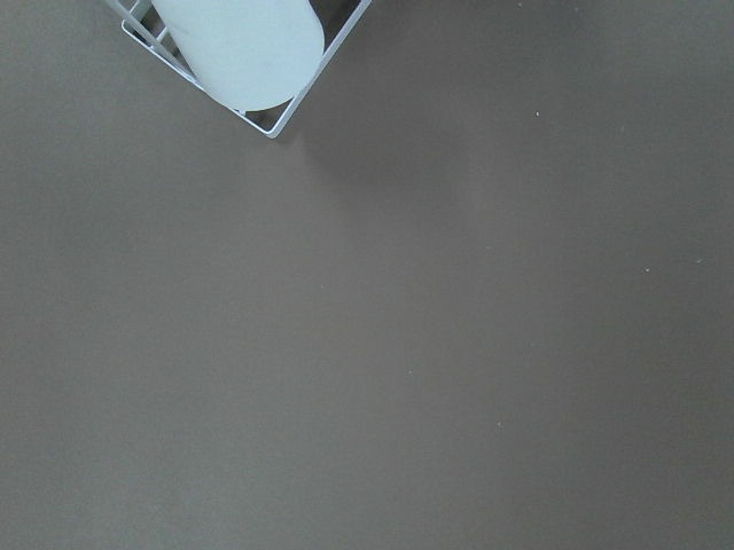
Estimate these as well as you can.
At what distance from the camera does point (531,281) appear? Answer in a sentence. Its depth is about 37.8 cm.
At what distance from the camera does point (410,325) appear? Answer in a sentence. Its depth is about 38.2 cm.
At what distance from the camera does point (151,267) appear? Answer in a sentence. Its depth is about 38.7 cm.
At what distance from the camera does point (429,292) appear? Answer in a sentence. Its depth is about 38.0 cm.
At what distance from the camera does point (585,502) appear? Answer in a sentence. Its depth is about 38.2 cm.
At what distance from the camera does point (718,40) appear? Answer in a sentence. Its depth is about 36.7 cm.
How far into the scene is point (53,256), counting from the camera? Tell me briefly. 39.0 cm or so.
Roughly how far is point (429,292) from point (531,281) in the actual scene? Tell me briefly. Just about 7.2 cm.
